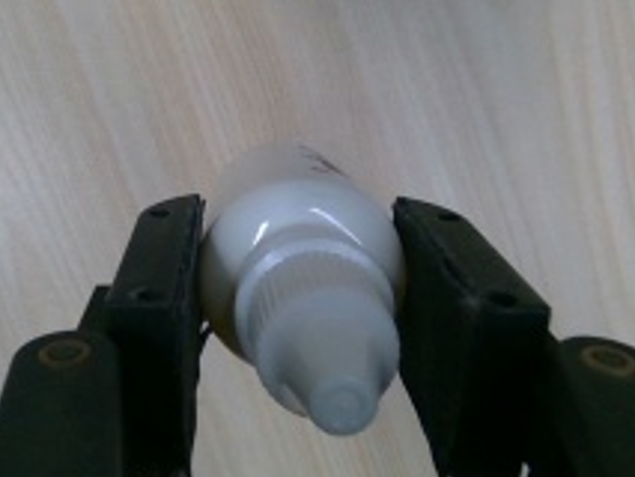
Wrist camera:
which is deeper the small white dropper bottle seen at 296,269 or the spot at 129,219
Of the small white dropper bottle seen at 296,269 and the spot at 129,219, the more remote from the camera is the spot at 129,219.
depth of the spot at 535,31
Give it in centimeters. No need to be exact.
Seen from the camera, the spot at 535,31 lies at a depth of 22 cm.
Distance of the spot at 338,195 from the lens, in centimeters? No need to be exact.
The spot at 338,195 has a depth from the camera of 9 cm.
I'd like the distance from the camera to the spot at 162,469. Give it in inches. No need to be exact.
The spot at 162,469 has a depth from the camera of 3 in.
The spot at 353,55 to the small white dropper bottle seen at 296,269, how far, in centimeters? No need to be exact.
The distance from the spot at 353,55 to the small white dropper bottle seen at 296,269 is 14 cm.
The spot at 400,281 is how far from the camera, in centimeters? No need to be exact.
The camera is separated from the spot at 400,281 by 10 cm.
